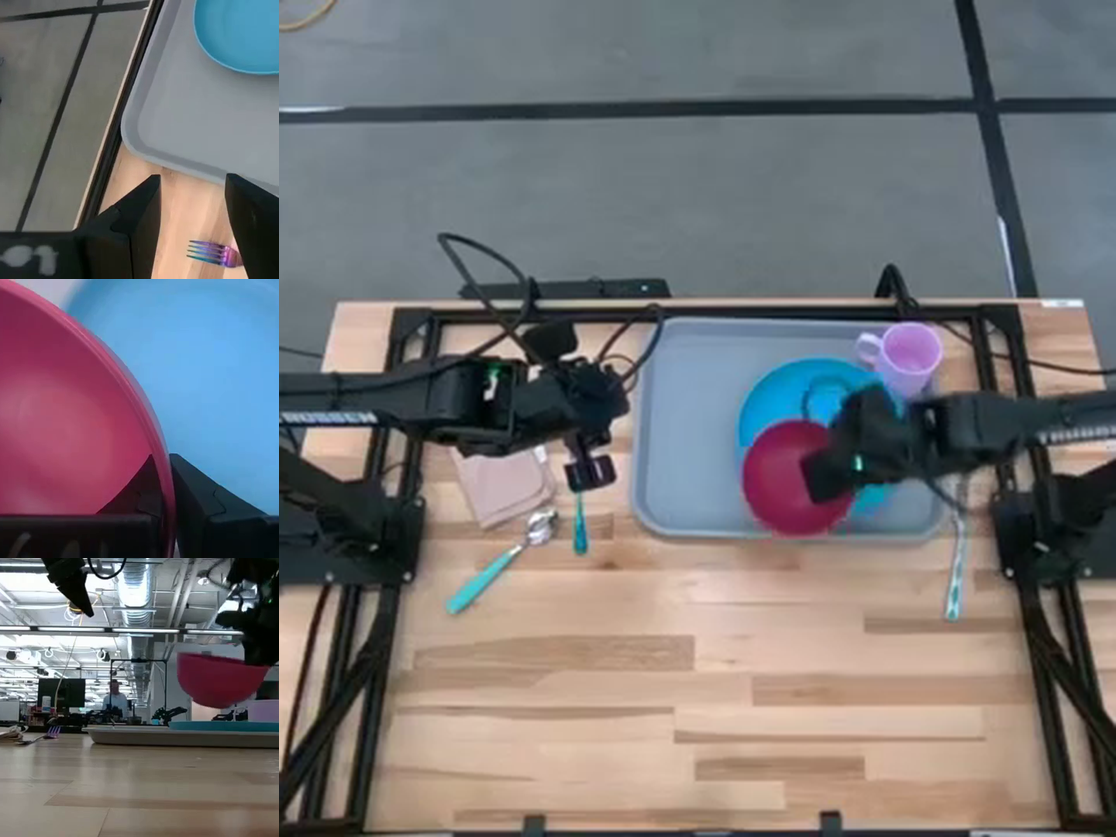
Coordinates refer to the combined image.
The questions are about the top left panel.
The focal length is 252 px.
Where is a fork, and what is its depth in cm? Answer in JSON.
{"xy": [212, 252], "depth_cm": 32.7}
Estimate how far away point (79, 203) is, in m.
1.619
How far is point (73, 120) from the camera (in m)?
1.864
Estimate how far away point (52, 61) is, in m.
2.199
